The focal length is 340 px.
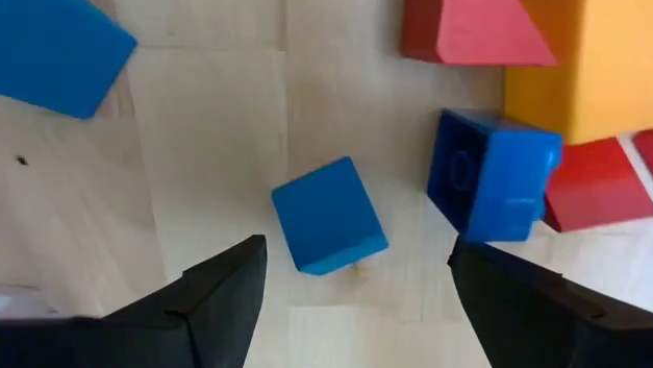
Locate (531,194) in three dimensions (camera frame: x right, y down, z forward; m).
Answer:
(0.057, 0.003, 0.092)

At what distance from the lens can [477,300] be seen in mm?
89

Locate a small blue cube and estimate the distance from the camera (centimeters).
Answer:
(328, 215), 11.1 centimeters

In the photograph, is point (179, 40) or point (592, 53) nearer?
point (592, 53)

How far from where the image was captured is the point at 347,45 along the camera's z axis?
110 millimetres

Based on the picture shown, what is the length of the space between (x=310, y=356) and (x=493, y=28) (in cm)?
15.1

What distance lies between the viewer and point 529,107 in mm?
100

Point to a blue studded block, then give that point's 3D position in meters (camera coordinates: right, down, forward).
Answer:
[495,179], at (0.046, -0.001, 0.091)

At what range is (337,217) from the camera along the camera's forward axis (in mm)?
111

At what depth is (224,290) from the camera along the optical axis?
72mm

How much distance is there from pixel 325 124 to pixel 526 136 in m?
0.062

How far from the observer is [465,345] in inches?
6.45

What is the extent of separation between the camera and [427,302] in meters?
0.152

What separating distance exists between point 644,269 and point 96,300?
24.7cm

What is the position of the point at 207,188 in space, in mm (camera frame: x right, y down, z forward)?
(-44, 2, 125)

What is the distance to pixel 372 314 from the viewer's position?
0.501 feet

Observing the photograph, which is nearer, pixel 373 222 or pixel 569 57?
pixel 569 57

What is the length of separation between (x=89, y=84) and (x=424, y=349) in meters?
0.174

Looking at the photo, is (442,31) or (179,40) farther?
(179,40)
